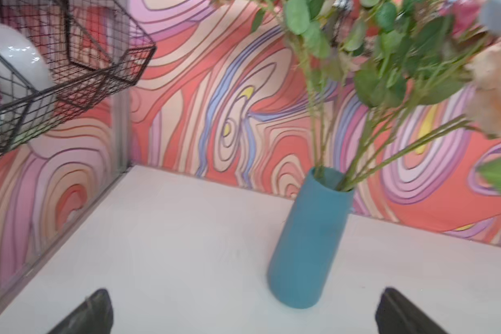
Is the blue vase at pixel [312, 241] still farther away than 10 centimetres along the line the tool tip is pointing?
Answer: Yes.
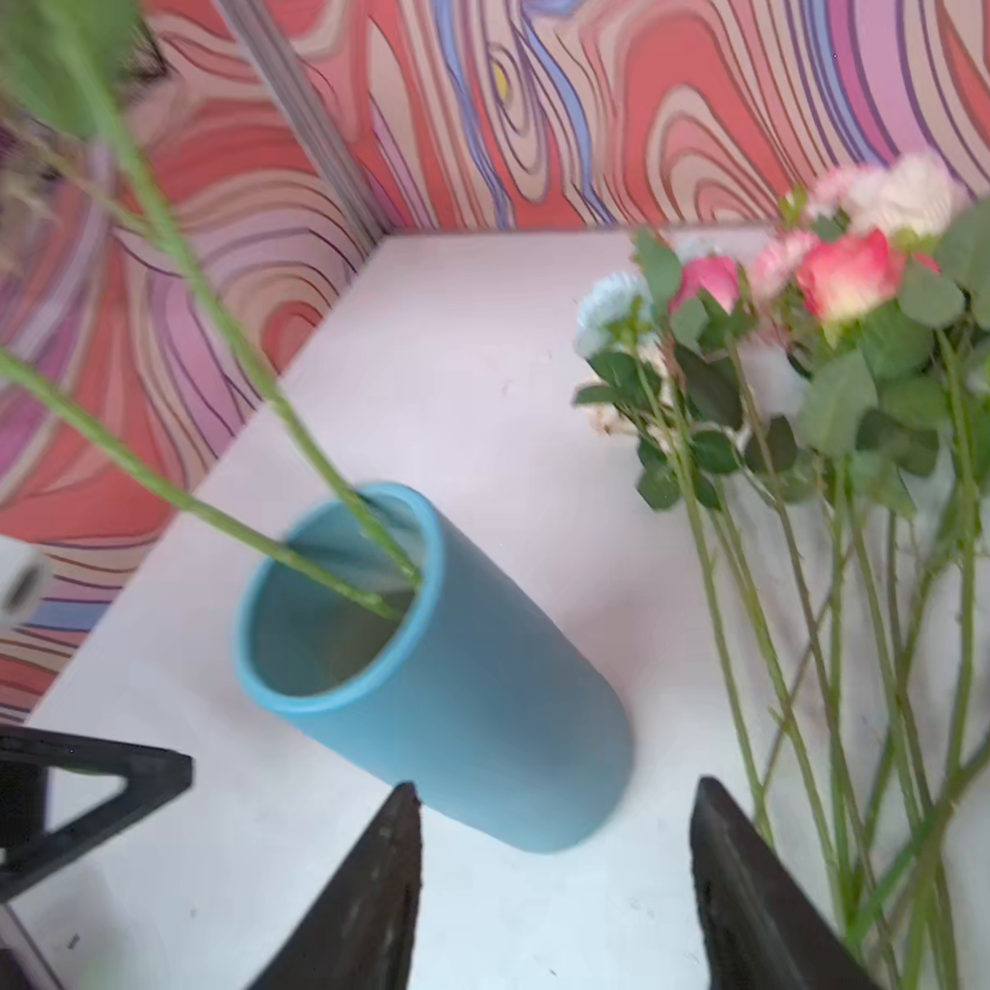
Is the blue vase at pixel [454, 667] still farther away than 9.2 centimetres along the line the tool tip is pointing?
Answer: No.
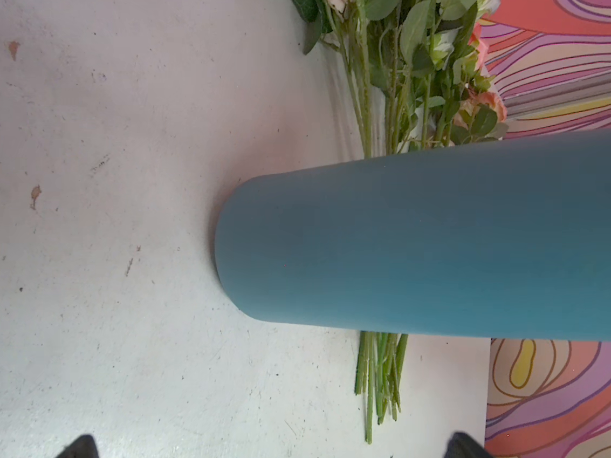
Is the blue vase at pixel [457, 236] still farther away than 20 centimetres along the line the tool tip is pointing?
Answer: No.
